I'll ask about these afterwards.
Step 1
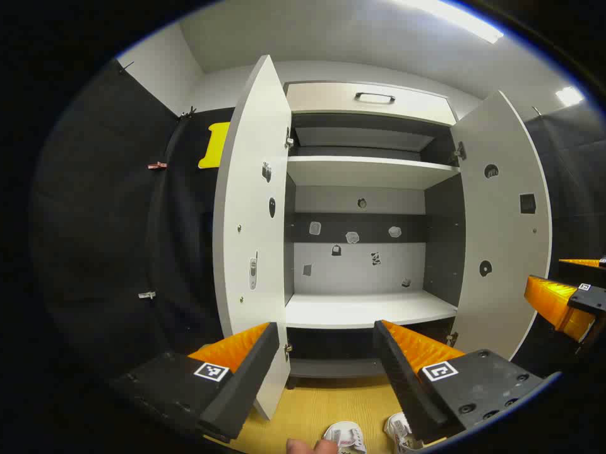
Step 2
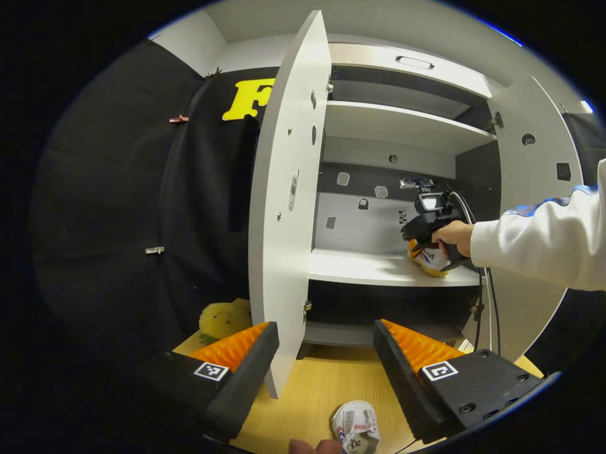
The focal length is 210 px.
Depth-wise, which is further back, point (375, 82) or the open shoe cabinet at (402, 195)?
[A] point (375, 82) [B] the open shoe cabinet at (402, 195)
[B]
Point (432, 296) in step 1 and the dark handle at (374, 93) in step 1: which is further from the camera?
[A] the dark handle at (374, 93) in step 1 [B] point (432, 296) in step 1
[B]
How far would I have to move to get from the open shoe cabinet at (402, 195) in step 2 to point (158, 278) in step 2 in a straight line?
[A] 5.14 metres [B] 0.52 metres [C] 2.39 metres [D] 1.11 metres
[D]
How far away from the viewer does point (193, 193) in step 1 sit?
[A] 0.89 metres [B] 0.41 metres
[A]
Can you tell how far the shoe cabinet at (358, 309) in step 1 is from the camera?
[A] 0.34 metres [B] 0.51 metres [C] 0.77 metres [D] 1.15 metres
[B]
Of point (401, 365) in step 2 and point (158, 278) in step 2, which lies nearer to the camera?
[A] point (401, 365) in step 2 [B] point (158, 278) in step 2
[A]
